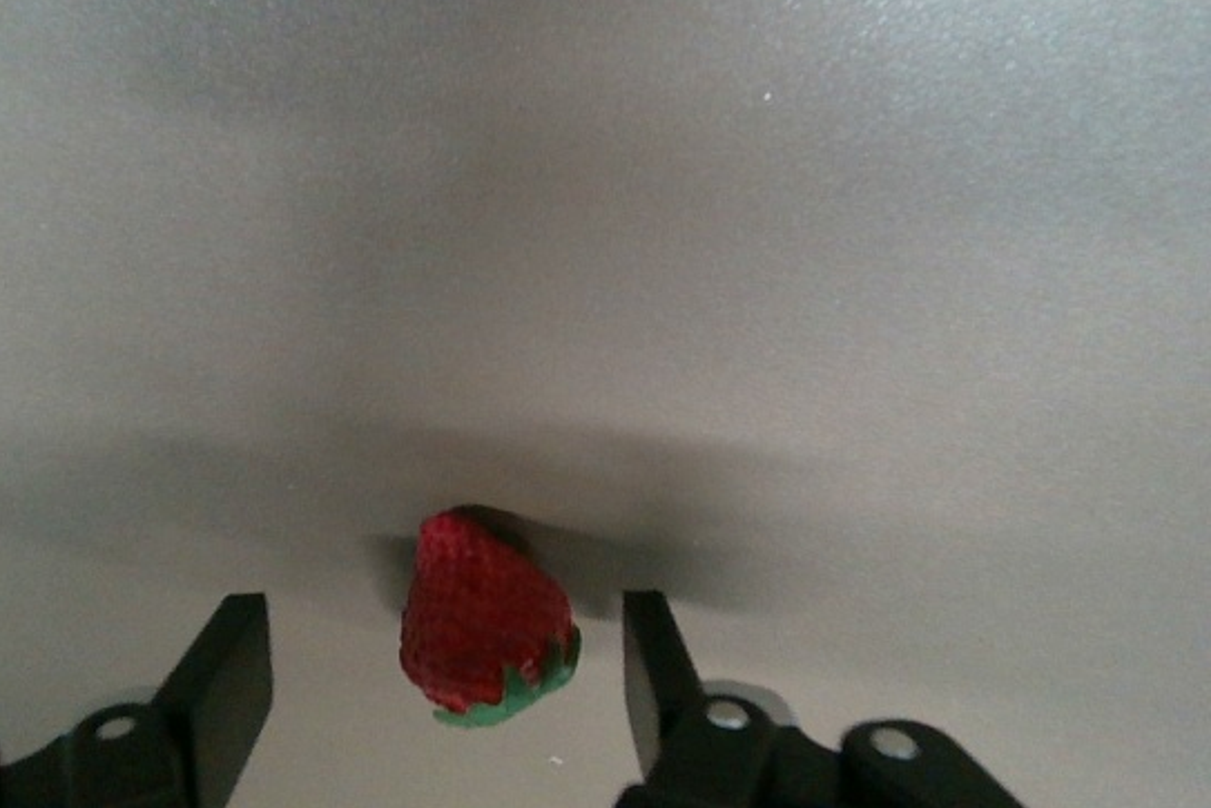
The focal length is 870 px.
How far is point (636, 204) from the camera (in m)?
0.13
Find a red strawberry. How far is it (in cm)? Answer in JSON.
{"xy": [489, 643], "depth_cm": 15.0}
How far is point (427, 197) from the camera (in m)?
0.14
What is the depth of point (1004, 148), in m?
0.12
